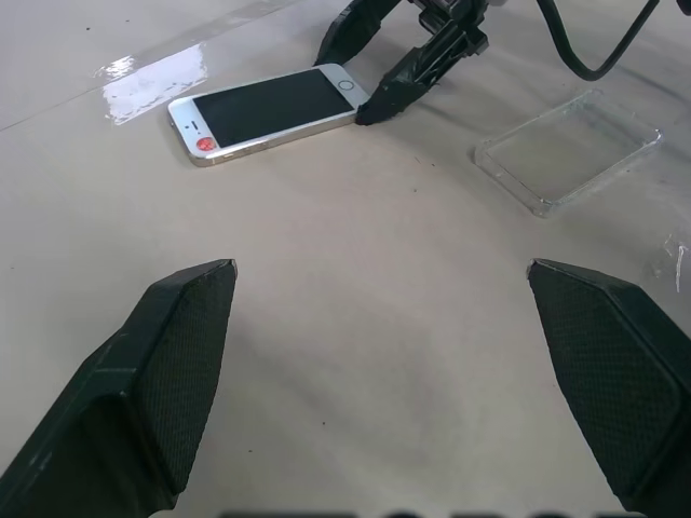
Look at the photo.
distance from camera to the case at (570, 149)? (in centimetres) Answer in JSON.
Answer:
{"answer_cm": 26.8}
i need the depth for point (41, 98)
(in centimetres) Answer in JSON.
Answer:
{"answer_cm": 25.2}
distance from camera to point (170, 127)? (in centimetres) Answer in JSON.
Answer:
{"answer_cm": 24.6}
What's the depth to point (674, 94)? (in centimetres) Answer in JSON.
Answer:
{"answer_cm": 31.2}
